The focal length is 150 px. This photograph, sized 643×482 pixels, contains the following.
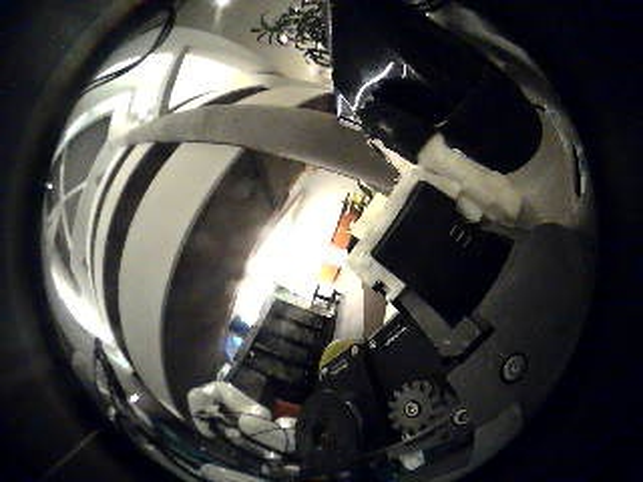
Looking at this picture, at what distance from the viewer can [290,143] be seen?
1488mm

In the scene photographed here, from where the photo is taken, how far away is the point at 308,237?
218.69 inches

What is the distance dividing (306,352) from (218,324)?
2166mm

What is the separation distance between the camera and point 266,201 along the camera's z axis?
8.936ft

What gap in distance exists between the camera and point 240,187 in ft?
6.140

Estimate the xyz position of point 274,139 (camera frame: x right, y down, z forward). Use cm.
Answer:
(-50.3, -109.1, 148.6)

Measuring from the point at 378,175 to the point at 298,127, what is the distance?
97.7 centimetres

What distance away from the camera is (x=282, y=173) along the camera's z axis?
278.5 centimetres

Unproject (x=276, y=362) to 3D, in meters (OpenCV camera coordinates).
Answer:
(-1.030, 2.987, 2.920)

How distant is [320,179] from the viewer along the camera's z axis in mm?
5991

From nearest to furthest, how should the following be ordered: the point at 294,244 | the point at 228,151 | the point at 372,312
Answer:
the point at 228,151, the point at 372,312, the point at 294,244

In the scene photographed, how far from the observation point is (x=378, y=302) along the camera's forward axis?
86.52 inches

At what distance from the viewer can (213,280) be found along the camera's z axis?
6.771ft

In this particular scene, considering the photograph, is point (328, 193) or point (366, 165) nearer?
point (366, 165)

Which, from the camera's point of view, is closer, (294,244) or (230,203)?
(230,203)

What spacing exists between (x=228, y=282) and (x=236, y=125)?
99.32 inches

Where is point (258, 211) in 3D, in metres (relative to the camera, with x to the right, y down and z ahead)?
(-1.100, -0.459, 2.617)

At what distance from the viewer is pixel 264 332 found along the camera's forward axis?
10.889ft

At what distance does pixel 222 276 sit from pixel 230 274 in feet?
0.761

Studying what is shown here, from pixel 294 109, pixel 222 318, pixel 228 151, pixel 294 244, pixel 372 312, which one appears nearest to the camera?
pixel 294 109

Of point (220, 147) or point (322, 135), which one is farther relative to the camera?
point (220, 147)

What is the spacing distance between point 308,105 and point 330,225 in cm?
398.1

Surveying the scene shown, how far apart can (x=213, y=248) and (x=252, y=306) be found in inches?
114.90
